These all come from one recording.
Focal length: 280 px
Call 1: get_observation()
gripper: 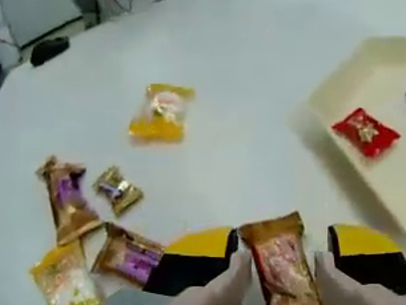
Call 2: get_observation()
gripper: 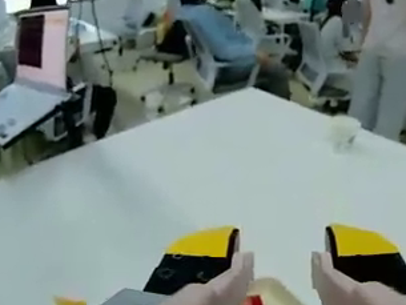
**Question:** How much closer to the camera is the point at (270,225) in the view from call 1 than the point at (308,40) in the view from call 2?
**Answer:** 68.4 in

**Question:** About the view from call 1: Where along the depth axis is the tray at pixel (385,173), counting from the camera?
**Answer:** 6.0 in

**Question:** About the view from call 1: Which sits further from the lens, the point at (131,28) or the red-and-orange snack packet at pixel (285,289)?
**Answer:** The point at (131,28)

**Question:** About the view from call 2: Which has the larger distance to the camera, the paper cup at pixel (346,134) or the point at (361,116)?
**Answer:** The point at (361,116)

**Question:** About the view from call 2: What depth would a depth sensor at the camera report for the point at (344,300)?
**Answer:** 2.7 in

